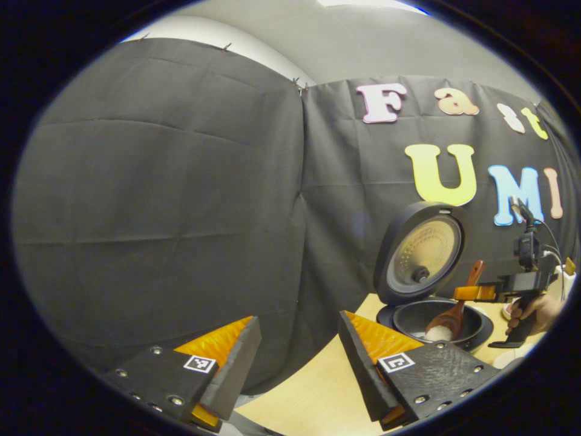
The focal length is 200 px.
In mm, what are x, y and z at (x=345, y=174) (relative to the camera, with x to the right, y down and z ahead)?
(270, -248, 908)

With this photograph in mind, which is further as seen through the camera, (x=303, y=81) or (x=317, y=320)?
(x=303, y=81)

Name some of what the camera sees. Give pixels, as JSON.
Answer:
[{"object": "black rice cooker", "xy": [431, 314]}]

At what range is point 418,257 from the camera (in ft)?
1.176

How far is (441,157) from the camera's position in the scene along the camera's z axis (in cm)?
65.8

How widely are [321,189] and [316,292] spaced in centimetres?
62.9

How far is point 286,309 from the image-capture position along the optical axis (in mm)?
851

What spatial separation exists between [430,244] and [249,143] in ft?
2.573

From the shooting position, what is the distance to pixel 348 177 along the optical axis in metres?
0.899

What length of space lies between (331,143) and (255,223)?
24.84 inches

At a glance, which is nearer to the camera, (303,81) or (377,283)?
(377,283)

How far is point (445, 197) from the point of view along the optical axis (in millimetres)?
642

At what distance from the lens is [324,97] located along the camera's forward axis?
1017mm

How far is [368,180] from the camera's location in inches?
33.42

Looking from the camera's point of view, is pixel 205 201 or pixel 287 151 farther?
pixel 287 151

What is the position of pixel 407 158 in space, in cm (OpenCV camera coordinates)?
(54.6, -32.3, 75.2)

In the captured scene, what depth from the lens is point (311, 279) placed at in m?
0.984

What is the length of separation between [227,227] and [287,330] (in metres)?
0.675
